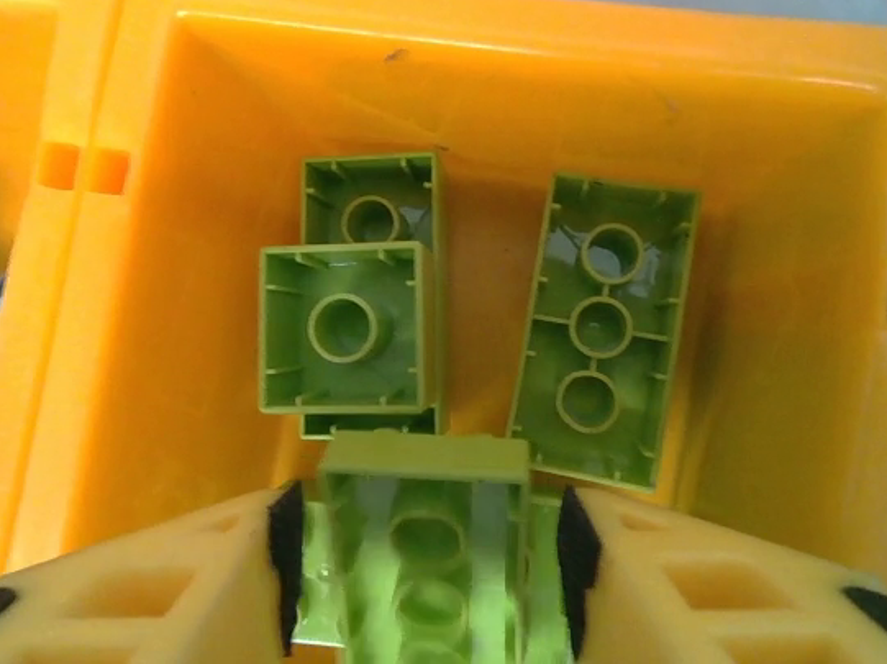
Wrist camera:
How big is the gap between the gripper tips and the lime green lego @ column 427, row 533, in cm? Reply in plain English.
Straight-line range from the fingertips to the lime green lego @ column 427, row 533: 0.6 cm.
